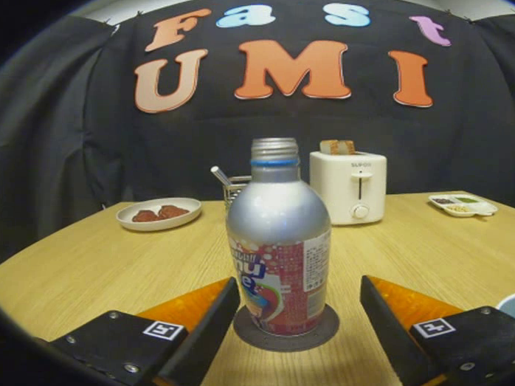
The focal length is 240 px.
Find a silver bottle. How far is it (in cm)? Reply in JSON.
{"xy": [278, 240], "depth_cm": 14.0}
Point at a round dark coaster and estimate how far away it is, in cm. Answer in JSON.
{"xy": [288, 344], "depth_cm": 18.0}
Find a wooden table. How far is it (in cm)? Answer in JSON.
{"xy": [441, 255], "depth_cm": 31.9}
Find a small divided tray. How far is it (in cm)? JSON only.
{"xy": [463, 204], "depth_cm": 49.8}
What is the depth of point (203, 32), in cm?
65.1
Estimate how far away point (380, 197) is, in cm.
45.0
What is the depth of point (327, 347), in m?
0.175
